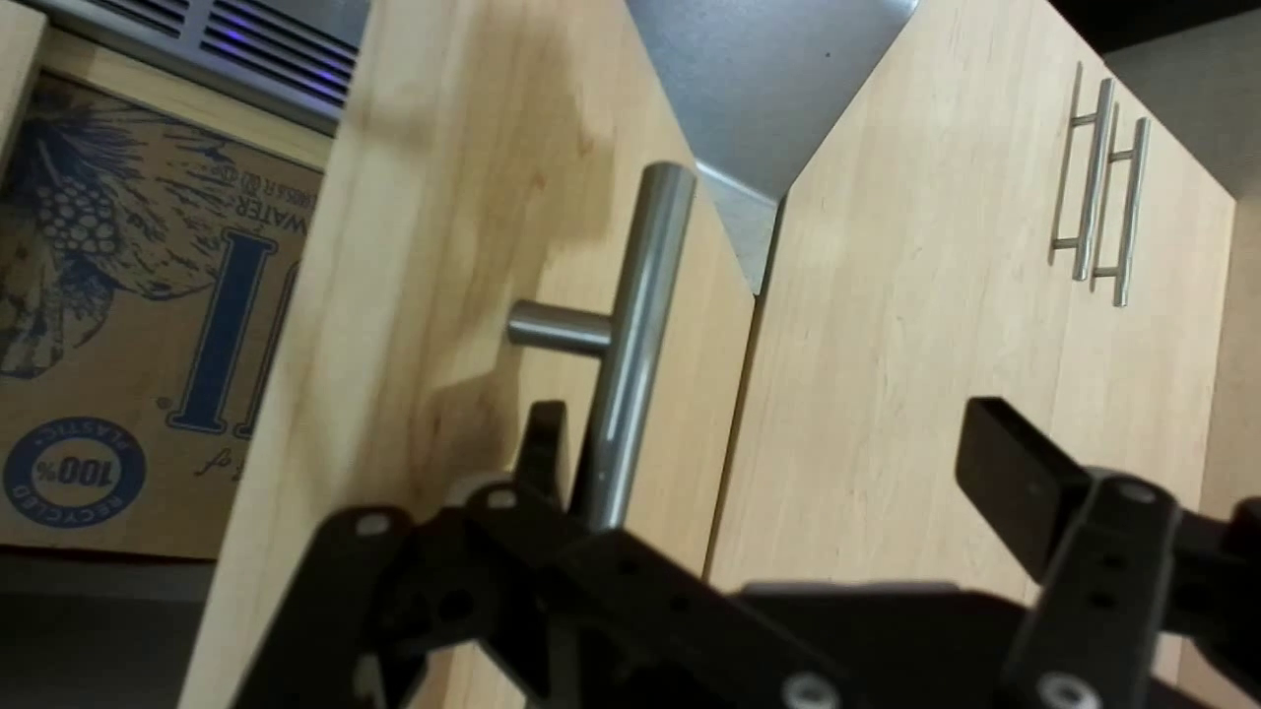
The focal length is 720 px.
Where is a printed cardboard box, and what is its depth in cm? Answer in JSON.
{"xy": [148, 326], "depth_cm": 29.5}
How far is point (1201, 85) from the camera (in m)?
0.956
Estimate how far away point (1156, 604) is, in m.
0.086
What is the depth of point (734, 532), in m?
0.459
